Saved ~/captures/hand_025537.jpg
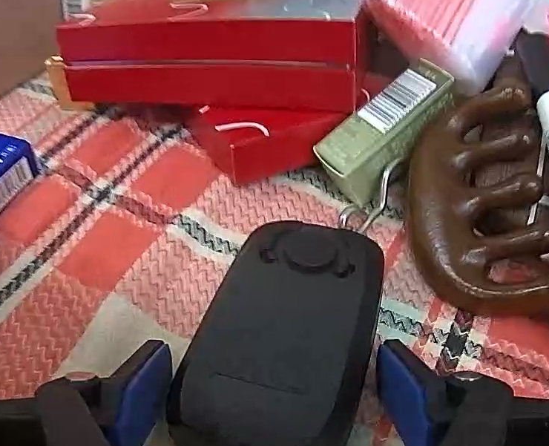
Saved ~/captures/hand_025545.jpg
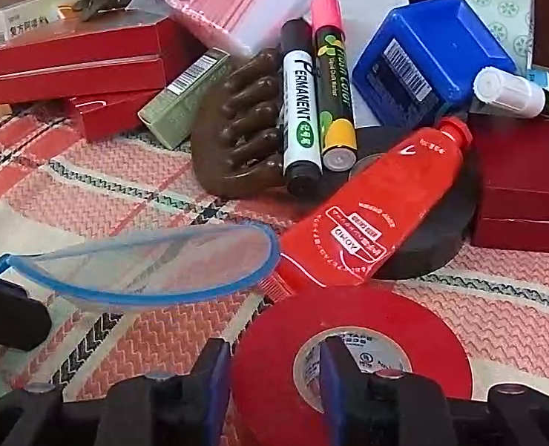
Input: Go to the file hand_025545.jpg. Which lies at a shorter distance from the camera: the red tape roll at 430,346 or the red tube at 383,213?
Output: The red tape roll
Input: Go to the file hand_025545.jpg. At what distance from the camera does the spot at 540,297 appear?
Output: 20.5 centimeters
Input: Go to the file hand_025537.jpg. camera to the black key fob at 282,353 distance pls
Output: 12.9 centimeters
